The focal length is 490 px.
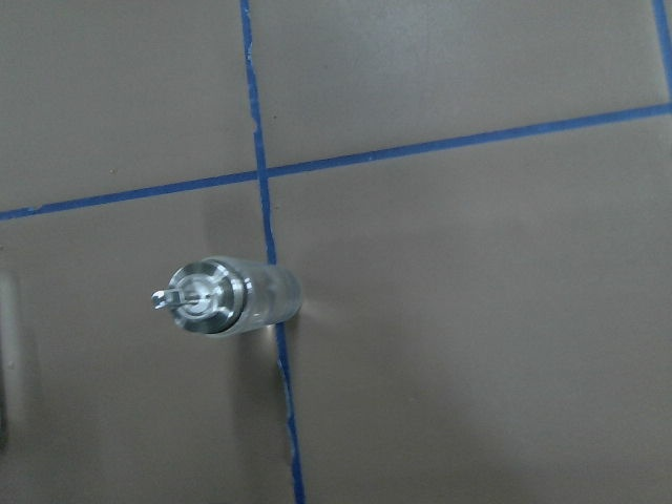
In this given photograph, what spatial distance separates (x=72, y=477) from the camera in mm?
517

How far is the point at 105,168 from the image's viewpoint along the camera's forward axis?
53.3 centimetres

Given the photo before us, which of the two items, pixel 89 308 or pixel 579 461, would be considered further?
pixel 89 308

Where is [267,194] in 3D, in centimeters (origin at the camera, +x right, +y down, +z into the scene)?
(-7.3, -5.8, 50.4)

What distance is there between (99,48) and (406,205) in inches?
15.19

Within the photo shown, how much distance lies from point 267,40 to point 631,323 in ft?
1.495

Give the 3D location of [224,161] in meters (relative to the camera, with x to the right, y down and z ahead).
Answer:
(-0.119, -0.094, 0.513)

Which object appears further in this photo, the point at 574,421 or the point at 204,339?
the point at 204,339

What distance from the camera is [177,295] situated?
0.321m

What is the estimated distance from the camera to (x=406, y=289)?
47.7cm

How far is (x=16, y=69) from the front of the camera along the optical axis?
1.826 ft

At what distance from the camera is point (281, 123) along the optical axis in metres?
0.506

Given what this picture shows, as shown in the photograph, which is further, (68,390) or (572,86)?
(68,390)

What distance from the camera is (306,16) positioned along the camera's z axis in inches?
20.03

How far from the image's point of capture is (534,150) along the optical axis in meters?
0.467

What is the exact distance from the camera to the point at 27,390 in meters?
0.531

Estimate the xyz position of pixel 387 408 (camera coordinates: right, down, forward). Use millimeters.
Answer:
(49, 155, 473)

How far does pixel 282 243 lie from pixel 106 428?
274 mm

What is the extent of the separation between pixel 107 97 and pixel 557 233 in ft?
1.619

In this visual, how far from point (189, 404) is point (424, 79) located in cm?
41.0

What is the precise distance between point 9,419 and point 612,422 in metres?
0.620
